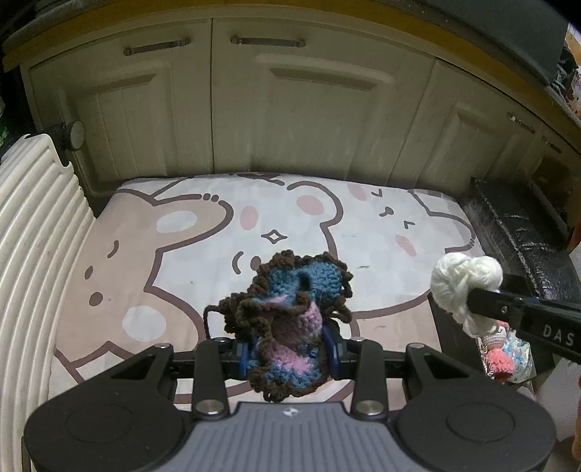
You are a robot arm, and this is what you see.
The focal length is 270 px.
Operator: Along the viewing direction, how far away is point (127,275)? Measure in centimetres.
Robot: 34.3 cm
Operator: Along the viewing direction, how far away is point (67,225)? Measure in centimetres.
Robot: 32.4 cm
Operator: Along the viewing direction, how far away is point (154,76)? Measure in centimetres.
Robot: 30.7 cm
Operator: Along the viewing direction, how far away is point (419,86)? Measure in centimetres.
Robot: 36.7 cm
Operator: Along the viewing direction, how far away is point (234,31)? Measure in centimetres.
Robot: 27.1 cm
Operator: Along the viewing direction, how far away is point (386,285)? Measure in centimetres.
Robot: 36.5 cm
